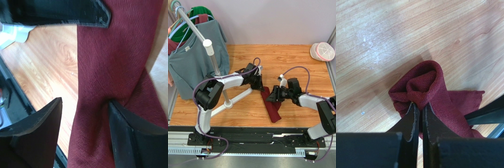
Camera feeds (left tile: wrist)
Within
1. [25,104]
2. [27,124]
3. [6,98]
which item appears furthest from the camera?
[6,98]

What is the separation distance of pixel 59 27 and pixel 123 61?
0.468ft

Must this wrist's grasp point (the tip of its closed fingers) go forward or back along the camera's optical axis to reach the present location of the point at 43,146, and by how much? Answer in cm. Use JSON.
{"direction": "back", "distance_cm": 6.2}

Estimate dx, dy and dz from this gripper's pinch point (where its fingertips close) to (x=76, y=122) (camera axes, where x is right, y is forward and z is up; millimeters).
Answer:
(-8, 5, -23)

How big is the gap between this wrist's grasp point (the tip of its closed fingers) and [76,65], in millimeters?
81

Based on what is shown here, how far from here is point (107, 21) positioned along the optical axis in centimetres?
13.0

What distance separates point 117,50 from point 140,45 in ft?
0.065

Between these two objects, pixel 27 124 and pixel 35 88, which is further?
pixel 35 88

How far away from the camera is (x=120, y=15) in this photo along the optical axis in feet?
0.417

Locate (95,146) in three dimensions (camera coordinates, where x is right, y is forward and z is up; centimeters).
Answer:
(1.2, 15.4, -6.4)

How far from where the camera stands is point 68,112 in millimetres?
247

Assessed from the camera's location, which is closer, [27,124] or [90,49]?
[27,124]

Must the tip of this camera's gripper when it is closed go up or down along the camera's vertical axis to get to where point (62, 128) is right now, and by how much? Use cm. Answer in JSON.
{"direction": "down", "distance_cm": 6.2}

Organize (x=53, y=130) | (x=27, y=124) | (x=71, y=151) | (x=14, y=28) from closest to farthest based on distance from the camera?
(x=27, y=124) → (x=53, y=130) → (x=71, y=151) → (x=14, y=28)

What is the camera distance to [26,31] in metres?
0.303

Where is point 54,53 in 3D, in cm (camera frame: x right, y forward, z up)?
(-4.9, 25.4, 5.1)

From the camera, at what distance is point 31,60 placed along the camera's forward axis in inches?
12.78

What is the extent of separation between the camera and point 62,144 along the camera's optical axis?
0.274 meters

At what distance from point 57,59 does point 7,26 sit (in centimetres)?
13.7

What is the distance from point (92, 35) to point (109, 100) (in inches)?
2.49

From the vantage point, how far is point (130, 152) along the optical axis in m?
0.072

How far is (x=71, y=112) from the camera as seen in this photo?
0.791ft

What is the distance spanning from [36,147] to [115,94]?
8.9 centimetres

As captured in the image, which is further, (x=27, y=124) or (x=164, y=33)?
(x=164, y=33)

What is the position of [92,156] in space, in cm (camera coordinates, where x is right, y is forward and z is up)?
(0.8, 15.4, -7.4)

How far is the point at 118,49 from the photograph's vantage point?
0.438 ft

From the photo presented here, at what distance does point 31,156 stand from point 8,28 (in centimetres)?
29.8
